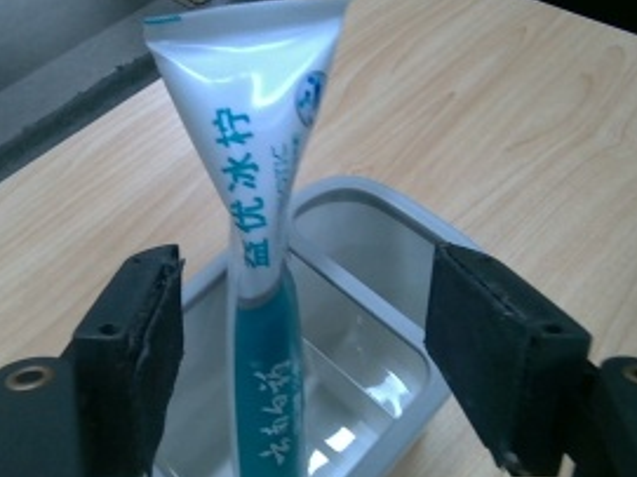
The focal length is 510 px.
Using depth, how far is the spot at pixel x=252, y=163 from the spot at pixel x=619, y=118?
34.6 centimetres
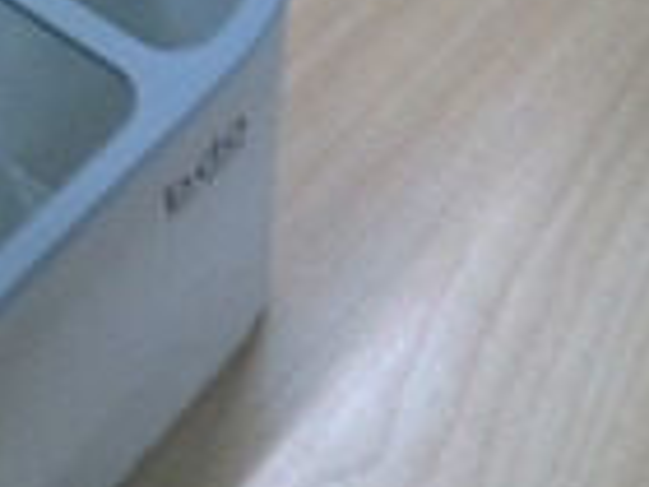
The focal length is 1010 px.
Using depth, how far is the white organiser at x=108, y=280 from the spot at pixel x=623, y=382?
14.2 centimetres
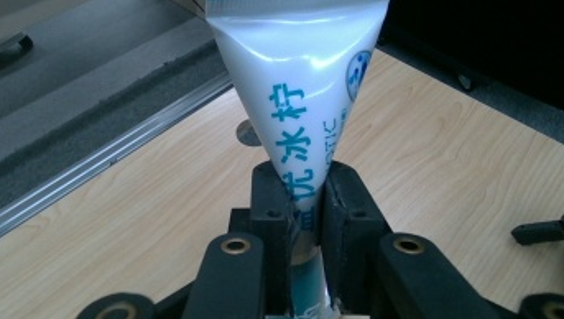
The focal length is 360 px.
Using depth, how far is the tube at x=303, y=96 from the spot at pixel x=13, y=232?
42.2 centimetres
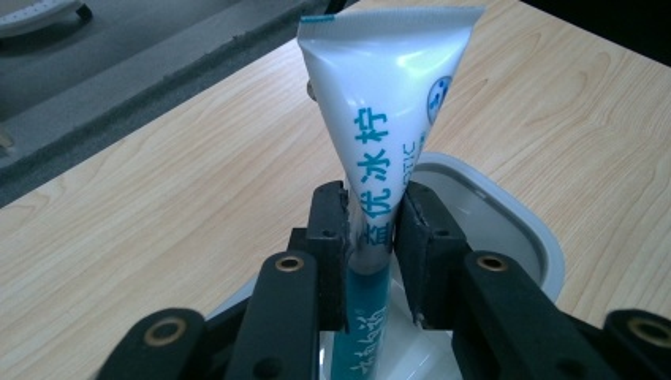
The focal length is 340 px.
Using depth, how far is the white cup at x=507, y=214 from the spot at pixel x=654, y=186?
21.7 centimetres
